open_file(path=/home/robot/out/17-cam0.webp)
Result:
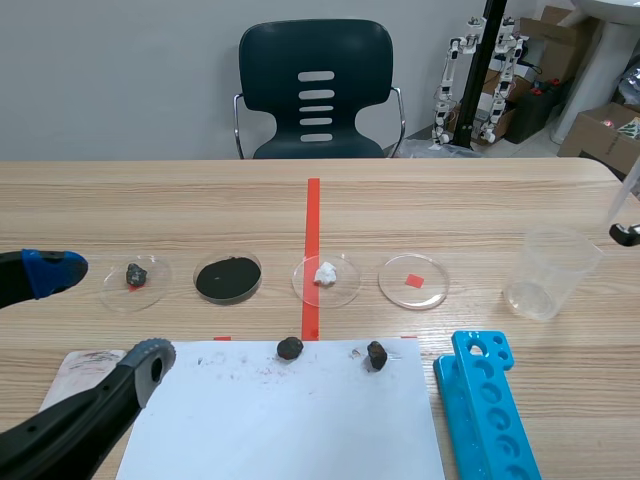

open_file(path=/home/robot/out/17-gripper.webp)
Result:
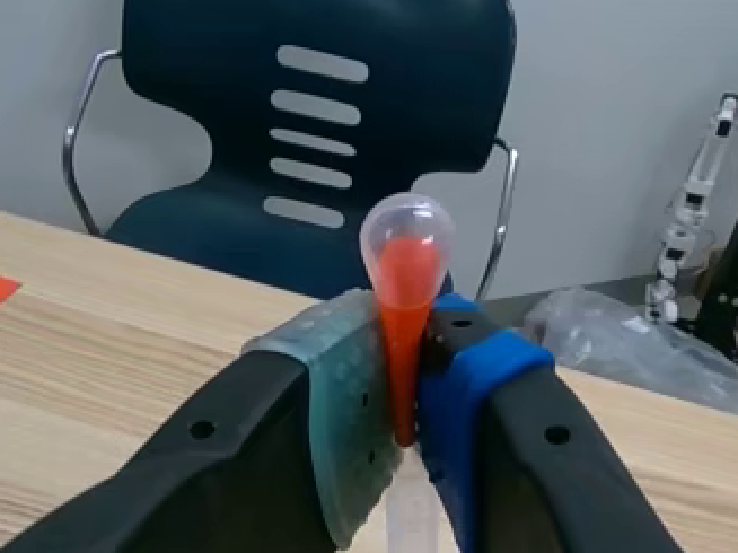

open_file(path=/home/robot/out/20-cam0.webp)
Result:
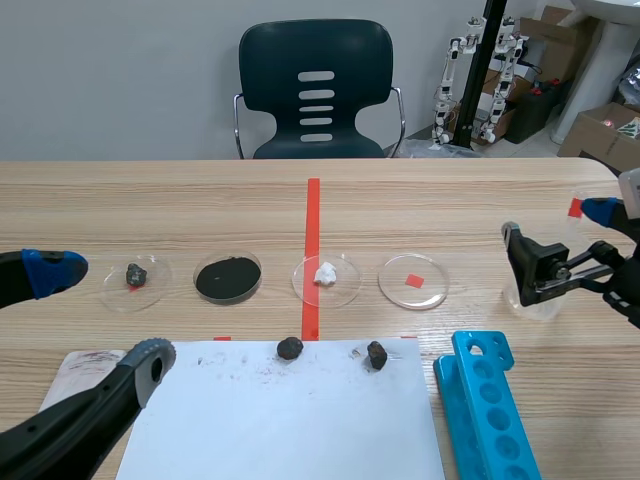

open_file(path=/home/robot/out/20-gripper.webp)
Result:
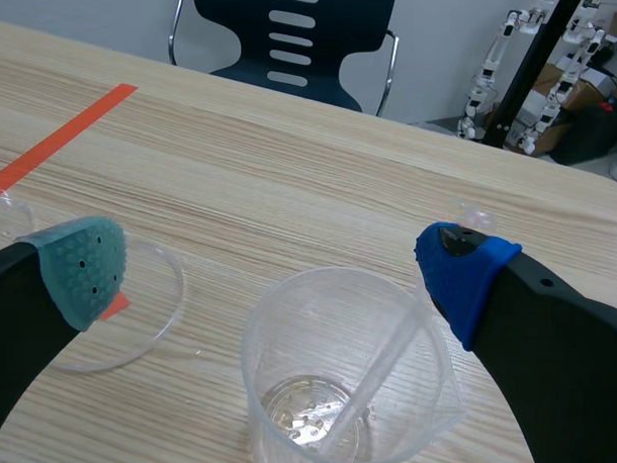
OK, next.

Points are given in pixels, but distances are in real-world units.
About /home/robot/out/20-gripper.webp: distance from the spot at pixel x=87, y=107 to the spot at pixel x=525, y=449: 44.1cm.
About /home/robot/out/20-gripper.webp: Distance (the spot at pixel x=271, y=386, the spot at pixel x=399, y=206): 18.9cm.
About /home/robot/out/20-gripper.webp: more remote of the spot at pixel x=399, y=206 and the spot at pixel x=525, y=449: The spot at pixel x=399, y=206.
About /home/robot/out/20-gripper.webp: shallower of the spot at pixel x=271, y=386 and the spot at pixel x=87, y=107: The spot at pixel x=271, y=386.
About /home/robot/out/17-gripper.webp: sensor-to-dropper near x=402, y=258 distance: 11.1cm.
